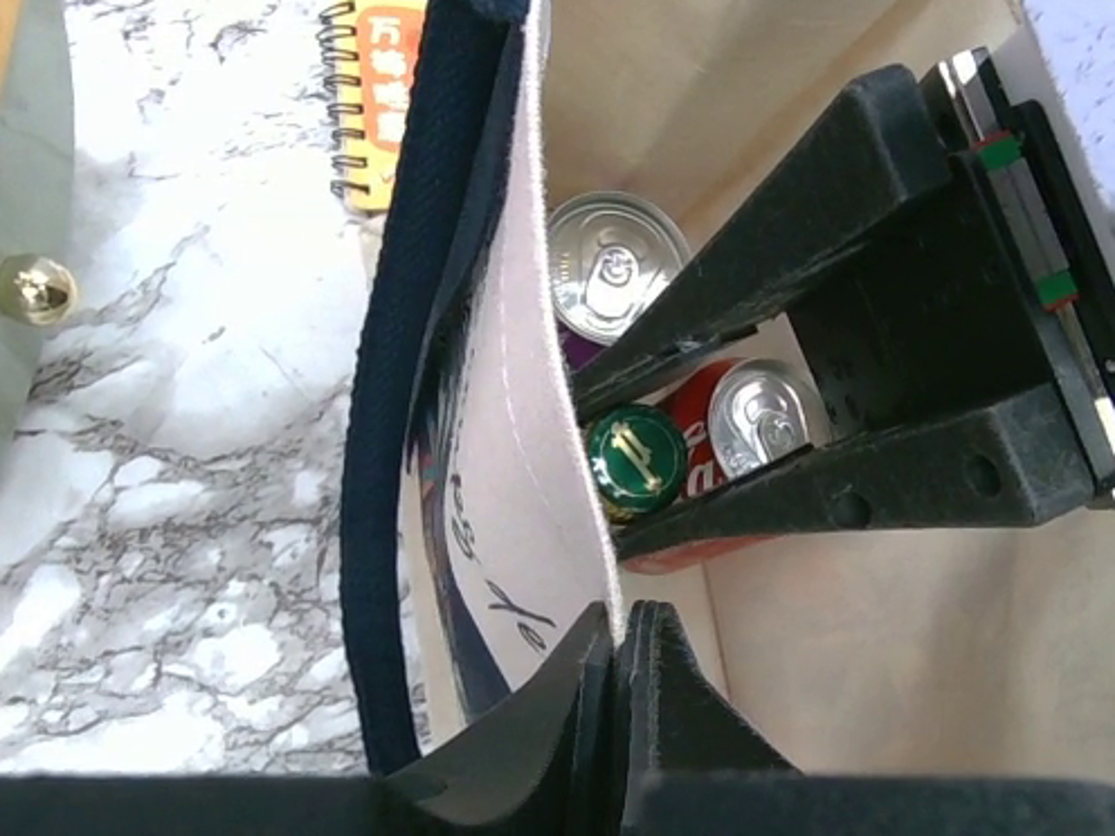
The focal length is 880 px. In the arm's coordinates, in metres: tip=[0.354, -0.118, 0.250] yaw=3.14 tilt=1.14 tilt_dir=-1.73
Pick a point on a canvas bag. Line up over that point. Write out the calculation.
Canvas bag: pixel (1073, 648)
Going straight down, the gripper lands at: (470, 686)
Gap right in the image ≈ 0.158 m
Gap up in the image ≈ 0.005 m
Image right, in the arm's axes = (cos(yaw), sin(yaw)) = (cos(3.14), sin(3.14)) = (-1.000, 0.002)
Image up, in the arm's axes = (-sin(yaw), cos(yaw)) = (-0.002, -1.000)
Move = gap right · image right + gap up · image up = 0.158 · (-1.000, 0.002) + 0.005 · (-0.002, -1.000) = (-0.158, -0.005) m
New position = tip + move = (0.354, -0.118) + (-0.158, -0.005) = (0.196, -0.123) m
Length of the move = √((-0.158)² + (-0.005)²) = 0.158 m
Lined up before the move (within 0.02 m)? 0.158 ≥ 0.02, so no
